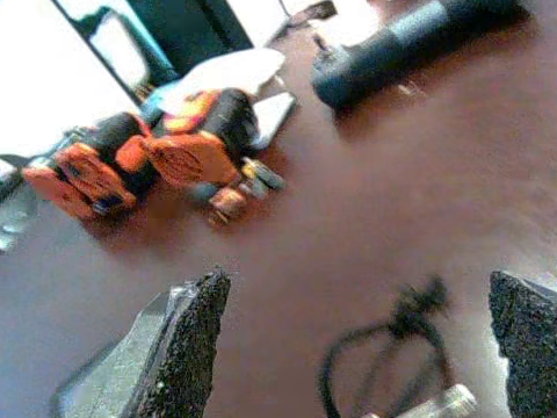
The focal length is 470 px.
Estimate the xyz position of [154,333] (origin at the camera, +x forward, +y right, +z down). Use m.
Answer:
(0.082, -0.021, 0.022)

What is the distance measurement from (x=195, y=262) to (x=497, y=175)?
0.24m

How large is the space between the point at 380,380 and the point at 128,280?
0.977ft

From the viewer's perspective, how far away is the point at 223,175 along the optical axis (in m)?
0.45

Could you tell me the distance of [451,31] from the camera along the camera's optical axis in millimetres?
433

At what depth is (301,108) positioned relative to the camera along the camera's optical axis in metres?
0.52

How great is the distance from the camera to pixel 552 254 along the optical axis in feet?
0.68

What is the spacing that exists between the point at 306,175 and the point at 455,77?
5.92 inches

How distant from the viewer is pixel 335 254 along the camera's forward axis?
0.30m

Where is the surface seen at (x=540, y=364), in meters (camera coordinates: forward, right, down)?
(0.083, 0.049, 0.029)

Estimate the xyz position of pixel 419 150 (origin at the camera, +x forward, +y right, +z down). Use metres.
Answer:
(0.340, 0.104, -0.043)

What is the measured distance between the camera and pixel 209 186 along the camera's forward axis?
49.0 cm

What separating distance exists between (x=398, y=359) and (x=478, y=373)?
0.04m

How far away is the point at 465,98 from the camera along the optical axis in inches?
14.13

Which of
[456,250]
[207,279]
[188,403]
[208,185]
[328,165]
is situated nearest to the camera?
[188,403]

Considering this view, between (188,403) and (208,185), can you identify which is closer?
(188,403)

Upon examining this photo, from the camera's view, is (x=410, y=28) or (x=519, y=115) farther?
(x=410, y=28)

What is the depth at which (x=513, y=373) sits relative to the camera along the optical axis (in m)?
0.09

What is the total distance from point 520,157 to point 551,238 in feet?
0.25

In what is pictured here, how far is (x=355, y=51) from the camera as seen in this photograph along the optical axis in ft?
1.43

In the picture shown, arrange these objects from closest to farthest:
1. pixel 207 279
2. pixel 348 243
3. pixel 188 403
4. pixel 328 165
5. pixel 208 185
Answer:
pixel 188 403, pixel 207 279, pixel 348 243, pixel 328 165, pixel 208 185

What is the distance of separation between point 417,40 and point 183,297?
0.40 m

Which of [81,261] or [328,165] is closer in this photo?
[328,165]
